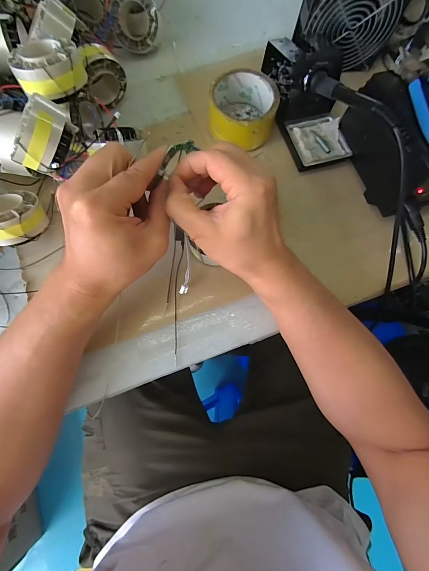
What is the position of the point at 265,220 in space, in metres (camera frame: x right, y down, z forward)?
(0.042, -0.053, 0.227)

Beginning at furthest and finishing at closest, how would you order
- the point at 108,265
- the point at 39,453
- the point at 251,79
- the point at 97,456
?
the point at 97,456
the point at 251,79
the point at 39,453
the point at 108,265

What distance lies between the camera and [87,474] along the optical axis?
0.401 metres

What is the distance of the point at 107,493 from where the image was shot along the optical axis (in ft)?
1.262

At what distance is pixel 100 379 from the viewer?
295 mm

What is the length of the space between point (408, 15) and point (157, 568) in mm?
742

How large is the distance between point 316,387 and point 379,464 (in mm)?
90

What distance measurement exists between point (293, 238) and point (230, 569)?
0.361m

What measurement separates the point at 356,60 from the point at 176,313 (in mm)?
436

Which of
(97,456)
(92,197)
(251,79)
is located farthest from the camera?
(97,456)

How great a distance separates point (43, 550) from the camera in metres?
0.883

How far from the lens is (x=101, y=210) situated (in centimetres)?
19.0

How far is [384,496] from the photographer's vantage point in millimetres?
266

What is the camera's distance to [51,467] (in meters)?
0.936

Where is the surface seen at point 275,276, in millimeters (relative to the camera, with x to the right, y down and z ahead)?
(53, -8, 245)

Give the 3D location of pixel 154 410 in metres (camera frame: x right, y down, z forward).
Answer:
(-0.087, 0.181, 0.401)

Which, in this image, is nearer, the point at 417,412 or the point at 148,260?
the point at 148,260

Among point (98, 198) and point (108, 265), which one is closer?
point (98, 198)

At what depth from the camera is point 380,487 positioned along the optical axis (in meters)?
0.273

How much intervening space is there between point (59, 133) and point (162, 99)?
0.201 m

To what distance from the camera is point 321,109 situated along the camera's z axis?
1.220ft

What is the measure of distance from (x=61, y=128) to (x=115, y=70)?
0.152 metres

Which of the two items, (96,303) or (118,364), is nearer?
(96,303)
